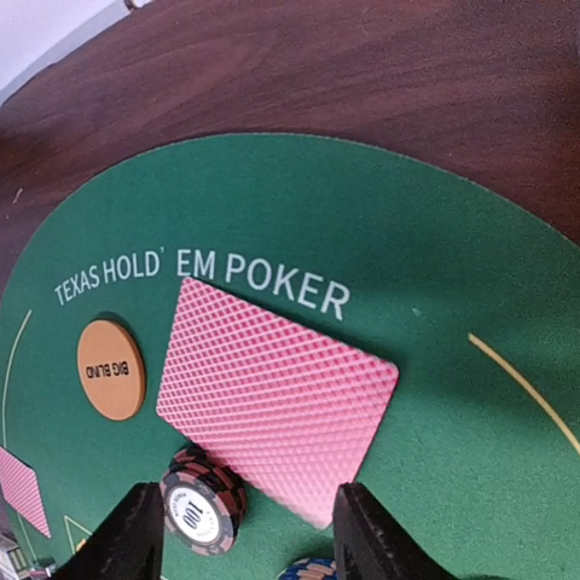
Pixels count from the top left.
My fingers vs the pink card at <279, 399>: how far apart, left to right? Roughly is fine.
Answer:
right 0.01 metres
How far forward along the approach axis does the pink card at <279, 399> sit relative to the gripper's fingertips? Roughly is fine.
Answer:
about 0.05 metres
